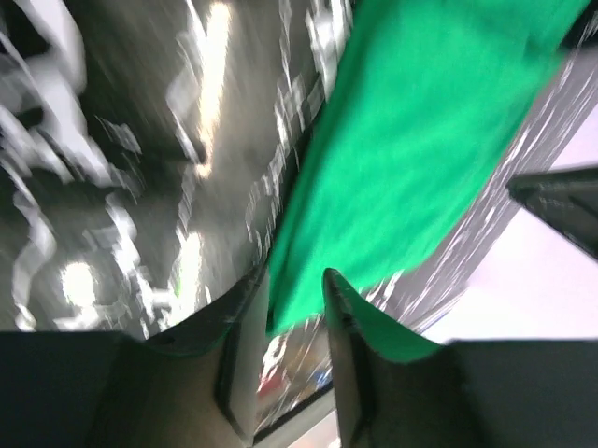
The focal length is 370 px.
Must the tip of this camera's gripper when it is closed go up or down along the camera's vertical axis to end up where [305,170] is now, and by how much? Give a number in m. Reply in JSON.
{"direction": "up", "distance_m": 0.047}

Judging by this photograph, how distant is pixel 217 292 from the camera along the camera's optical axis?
19.9 centimetres

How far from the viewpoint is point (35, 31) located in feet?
0.279

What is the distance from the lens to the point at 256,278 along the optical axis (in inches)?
4.92

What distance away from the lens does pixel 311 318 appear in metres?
0.314

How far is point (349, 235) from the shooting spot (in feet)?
0.722

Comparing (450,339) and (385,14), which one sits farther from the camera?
(450,339)

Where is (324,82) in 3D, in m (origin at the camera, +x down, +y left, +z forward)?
(-0.062, -0.010, 0.155)

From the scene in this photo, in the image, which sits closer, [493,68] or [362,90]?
[362,90]

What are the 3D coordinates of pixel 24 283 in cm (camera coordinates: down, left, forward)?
(1.9, 9.3, 12.2)

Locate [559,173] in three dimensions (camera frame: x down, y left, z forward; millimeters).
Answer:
(-40, -190, 265)

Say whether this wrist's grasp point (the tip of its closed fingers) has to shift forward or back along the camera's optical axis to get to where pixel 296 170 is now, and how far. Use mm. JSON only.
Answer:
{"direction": "forward", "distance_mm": 30}

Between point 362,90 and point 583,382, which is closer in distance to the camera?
point 583,382

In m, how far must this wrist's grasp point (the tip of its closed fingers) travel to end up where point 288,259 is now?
0.054

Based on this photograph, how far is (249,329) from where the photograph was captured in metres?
0.094

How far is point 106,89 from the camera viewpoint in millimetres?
102

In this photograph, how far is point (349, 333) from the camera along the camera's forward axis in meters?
0.081

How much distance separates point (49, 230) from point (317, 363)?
34.8 cm

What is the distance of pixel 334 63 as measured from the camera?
6.00 inches

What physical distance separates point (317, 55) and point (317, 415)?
57.1 centimetres

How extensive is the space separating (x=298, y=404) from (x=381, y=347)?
0.455m

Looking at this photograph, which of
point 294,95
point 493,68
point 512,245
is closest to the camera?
point 294,95

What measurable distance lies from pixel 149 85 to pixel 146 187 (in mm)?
37

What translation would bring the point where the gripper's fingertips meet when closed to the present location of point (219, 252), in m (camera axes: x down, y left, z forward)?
(-0.007, 0.038, 0.030)

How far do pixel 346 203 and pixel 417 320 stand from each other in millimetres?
543

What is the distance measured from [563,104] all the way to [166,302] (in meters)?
0.488

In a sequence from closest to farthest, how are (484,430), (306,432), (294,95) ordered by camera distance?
(484,430)
(294,95)
(306,432)
